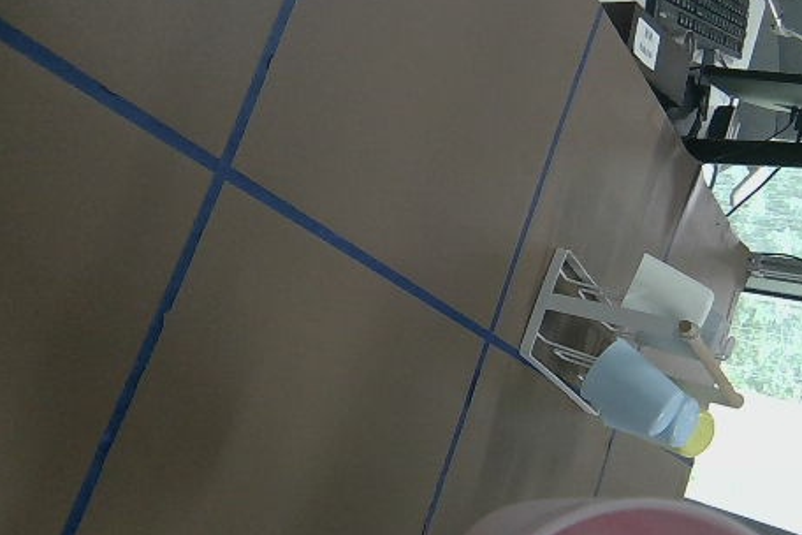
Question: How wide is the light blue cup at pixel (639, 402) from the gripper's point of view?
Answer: 7.7 centimetres.

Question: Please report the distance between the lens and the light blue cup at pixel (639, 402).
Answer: 82.5 centimetres.

